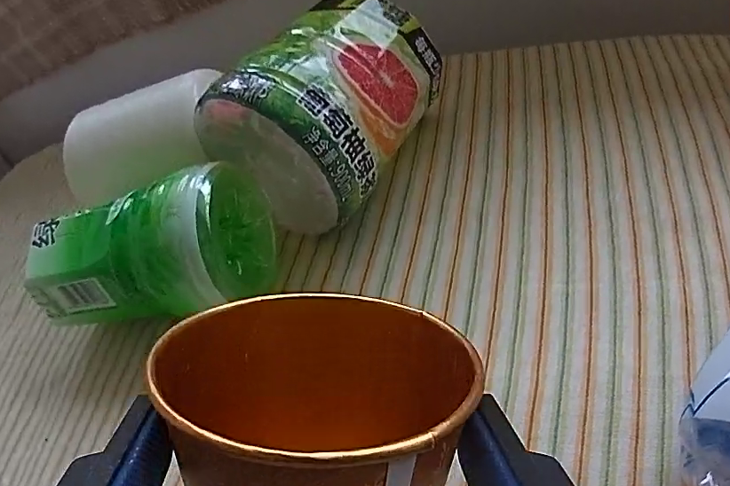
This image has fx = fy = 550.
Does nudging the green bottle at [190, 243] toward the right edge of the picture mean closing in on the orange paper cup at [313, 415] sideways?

Yes.

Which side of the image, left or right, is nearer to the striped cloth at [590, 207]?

Right.

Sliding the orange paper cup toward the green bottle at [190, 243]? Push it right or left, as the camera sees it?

Left.

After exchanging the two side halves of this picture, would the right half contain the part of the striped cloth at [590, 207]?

No.

